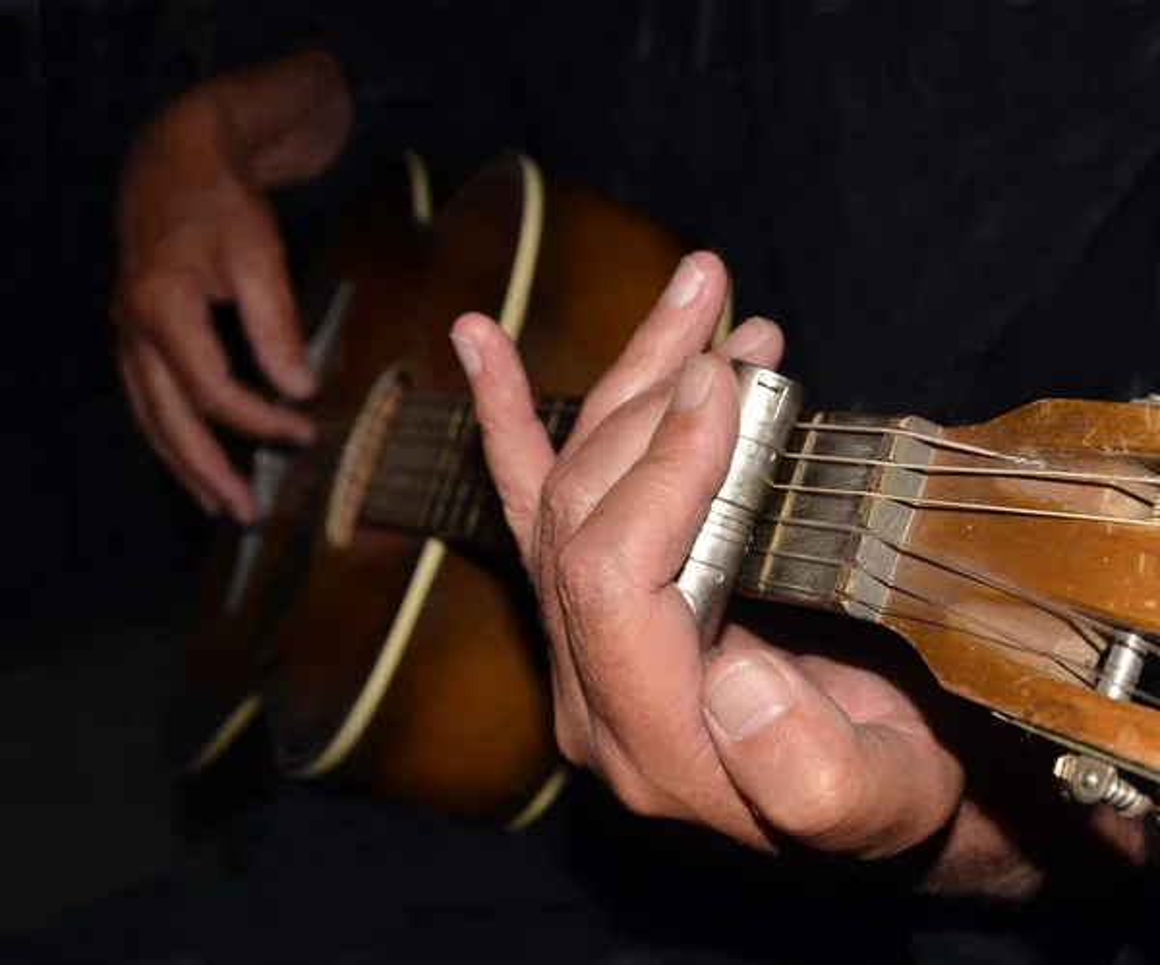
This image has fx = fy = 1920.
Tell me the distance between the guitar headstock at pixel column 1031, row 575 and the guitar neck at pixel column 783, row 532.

Approx. 2.9 inches

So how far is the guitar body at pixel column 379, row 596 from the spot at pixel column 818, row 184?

Approx. 9.3 inches

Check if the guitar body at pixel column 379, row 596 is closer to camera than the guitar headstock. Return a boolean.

False

